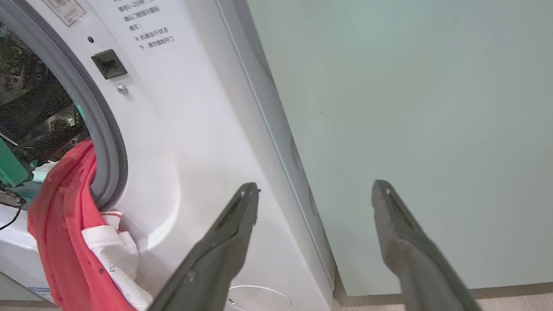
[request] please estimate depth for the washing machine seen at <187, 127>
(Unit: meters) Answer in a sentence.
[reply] The washing machine seen at <187, 127> is at a depth of 0.257 meters.
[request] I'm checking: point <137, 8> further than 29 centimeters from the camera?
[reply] Nope
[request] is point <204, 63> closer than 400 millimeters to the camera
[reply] Yep
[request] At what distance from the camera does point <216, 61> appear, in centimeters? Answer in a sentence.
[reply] Looking through the camera, point <216, 61> is about 21.5 centimeters away.
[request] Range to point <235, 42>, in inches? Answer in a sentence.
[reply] Point <235, 42> appears at a camera distance of 8.5 inches.
